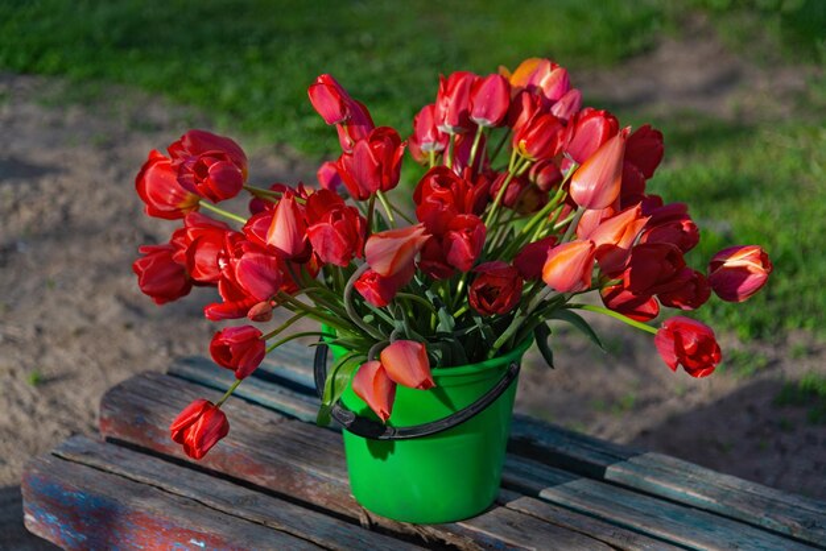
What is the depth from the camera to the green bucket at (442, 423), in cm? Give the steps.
Opposite edges: (332, 416), (512, 416)
Actual span parallel to the image plane ≈ 21.3 cm
Span in the image = 512 − 332 = 180 px
Focal length ≈ 2120 px
Depth = focal length × actual span / span in the image = 2120 × 21.3 / 180 = 250.9 cm
